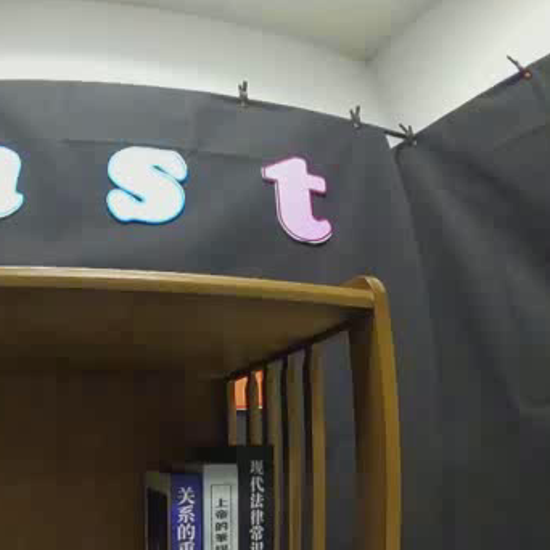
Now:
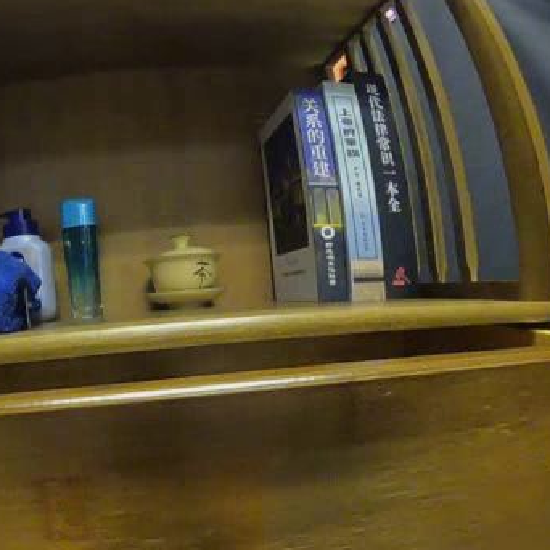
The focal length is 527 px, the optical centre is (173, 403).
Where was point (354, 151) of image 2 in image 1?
[223, 547]
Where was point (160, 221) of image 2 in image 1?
out of view
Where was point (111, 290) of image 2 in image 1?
out of view
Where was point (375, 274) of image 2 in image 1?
out of view
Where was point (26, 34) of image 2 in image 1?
out of view
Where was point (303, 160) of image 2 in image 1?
out of view
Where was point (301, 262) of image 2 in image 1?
out of view
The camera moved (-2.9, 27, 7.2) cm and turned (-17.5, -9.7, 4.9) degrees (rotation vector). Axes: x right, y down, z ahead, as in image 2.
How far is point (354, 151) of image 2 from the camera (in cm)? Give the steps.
Same point in image 1: (223, 547)
Lens distortion: too large to triangulate
Depth ≈ 42.4 cm
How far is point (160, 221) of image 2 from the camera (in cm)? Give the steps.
Same point in image 1: out of view, so can't triangulate
Depth ≈ 60.6 cm
